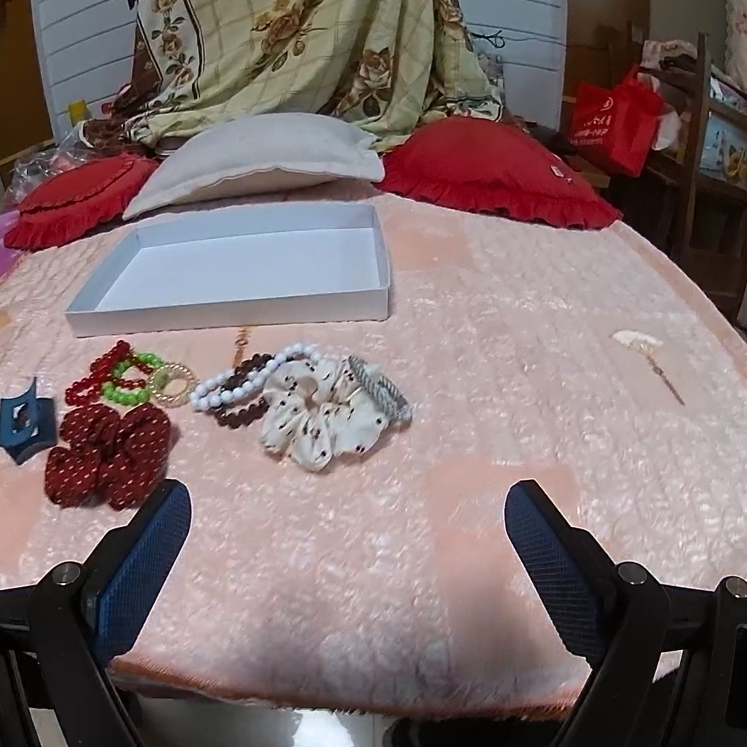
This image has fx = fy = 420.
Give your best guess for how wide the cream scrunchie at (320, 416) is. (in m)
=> 0.074
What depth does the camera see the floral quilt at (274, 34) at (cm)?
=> 83.5
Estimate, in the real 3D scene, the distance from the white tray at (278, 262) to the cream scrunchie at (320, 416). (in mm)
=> 262
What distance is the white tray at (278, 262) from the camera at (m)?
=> 0.465
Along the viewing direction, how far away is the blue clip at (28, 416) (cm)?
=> 28.3
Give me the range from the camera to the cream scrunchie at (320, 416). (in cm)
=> 26.0
